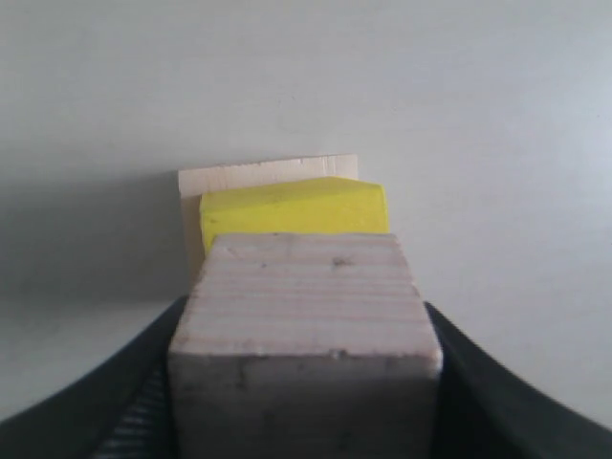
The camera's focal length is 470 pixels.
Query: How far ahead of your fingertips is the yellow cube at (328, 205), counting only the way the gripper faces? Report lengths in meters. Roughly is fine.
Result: 0.04
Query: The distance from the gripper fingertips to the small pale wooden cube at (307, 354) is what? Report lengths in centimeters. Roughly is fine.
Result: 4
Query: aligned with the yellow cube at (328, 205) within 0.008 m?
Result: no
